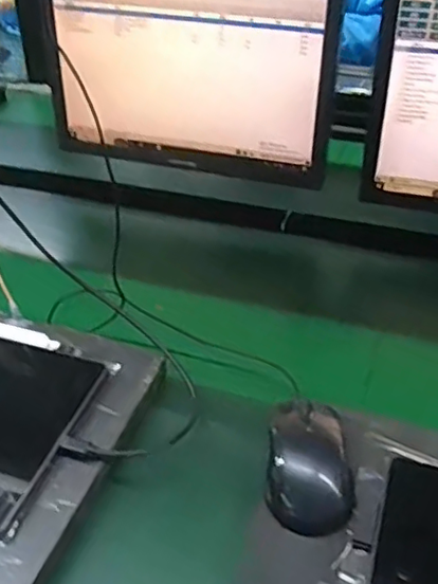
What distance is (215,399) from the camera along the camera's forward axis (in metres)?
0.577

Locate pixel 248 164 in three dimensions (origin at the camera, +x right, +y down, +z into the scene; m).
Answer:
(0.037, -0.161, 0.814)

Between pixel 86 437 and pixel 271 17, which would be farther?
pixel 271 17

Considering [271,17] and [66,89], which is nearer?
[271,17]

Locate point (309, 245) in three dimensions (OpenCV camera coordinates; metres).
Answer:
(0.124, -0.063, 0.883)

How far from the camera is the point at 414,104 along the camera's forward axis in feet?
2.244

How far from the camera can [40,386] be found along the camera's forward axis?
0.645m

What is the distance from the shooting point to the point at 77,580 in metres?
0.469

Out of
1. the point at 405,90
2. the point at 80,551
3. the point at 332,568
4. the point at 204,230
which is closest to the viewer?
the point at 332,568

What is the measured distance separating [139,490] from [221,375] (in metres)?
0.128

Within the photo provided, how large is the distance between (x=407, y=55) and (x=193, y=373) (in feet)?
1.289

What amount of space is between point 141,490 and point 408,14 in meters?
0.515

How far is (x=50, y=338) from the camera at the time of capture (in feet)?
1.957

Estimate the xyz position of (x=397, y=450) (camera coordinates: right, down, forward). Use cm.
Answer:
(14.0, 12.4, 51.0)

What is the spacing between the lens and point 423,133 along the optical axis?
2.311ft

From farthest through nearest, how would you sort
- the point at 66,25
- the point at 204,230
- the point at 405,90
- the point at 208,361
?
1. the point at 204,230
2. the point at 66,25
3. the point at 405,90
4. the point at 208,361

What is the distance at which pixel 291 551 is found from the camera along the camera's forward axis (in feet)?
1.472

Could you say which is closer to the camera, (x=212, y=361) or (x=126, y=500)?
(x=126, y=500)

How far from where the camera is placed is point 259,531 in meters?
0.465

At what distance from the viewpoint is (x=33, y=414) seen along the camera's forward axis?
64.0 cm

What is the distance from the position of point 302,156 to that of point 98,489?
0.459 meters

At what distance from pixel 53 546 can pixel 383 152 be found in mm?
529

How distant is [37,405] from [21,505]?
187 mm
